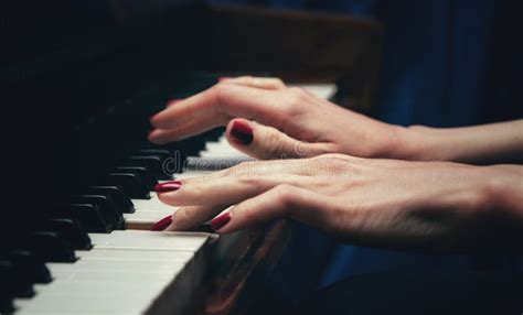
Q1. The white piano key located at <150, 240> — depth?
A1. about 41.4 centimeters

